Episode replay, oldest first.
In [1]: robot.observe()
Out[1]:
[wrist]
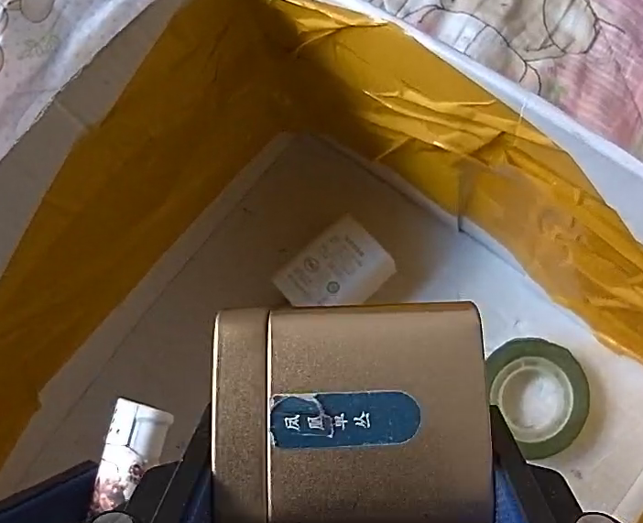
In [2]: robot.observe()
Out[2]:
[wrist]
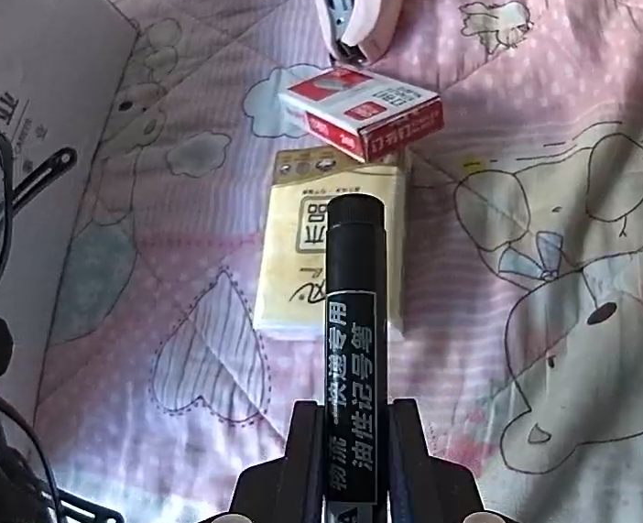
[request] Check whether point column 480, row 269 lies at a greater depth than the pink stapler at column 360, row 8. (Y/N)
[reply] N
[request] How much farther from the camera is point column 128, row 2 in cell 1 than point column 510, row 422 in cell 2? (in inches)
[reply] 4.8
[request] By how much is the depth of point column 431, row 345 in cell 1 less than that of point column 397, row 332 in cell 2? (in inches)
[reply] 4.3
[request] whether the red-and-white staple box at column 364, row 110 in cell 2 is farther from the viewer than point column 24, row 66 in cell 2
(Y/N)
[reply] N
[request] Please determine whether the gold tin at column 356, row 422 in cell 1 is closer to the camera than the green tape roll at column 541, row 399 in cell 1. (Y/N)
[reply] Y
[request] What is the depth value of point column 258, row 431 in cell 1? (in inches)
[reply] 3.9
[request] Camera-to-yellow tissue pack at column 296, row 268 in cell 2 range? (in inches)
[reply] 8.3
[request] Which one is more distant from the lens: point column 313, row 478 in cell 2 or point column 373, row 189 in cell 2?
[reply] point column 373, row 189 in cell 2
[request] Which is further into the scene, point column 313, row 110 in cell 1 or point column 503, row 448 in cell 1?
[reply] point column 313, row 110 in cell 1
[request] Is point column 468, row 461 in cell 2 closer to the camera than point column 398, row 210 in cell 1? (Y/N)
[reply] Y
